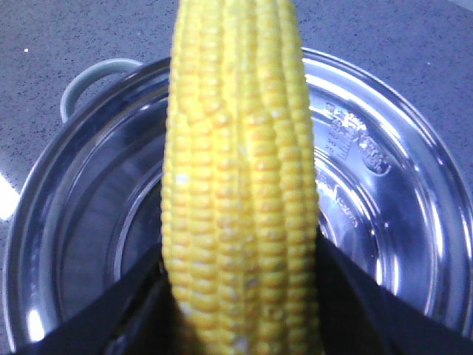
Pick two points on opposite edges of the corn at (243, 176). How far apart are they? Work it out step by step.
True size ≈ 4.2 cm
Opposite edges: (163, 179), (315, 175)
Size in pixels = √((315 − 163)² + (179 − 175)²) = 152 px
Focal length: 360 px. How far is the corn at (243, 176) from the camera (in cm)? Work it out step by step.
Distance from the camera = focal length × true size / size in pixels = 360 × 4.2 / 152 = 9.9 cm
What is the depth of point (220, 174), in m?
0.091
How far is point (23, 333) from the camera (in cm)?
16.9
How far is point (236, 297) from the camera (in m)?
0.087
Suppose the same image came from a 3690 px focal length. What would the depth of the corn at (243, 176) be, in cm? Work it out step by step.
Distance from the camera = focal length × true size / size in pixels = 3690 × 4.2 / 152 = 102.0 cm
